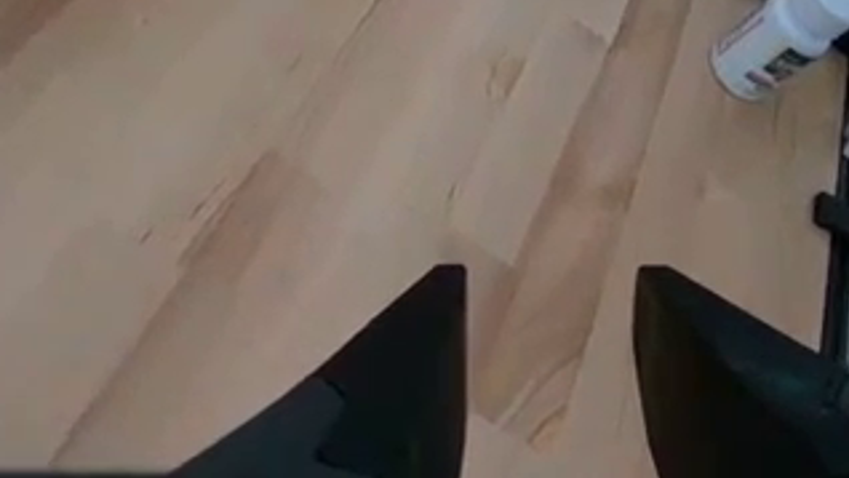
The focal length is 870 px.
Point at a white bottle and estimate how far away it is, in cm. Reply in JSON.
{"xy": [810, 14], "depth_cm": 54.6}
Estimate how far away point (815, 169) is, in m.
0.610
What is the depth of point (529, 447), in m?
0.399
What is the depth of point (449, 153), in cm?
45.7
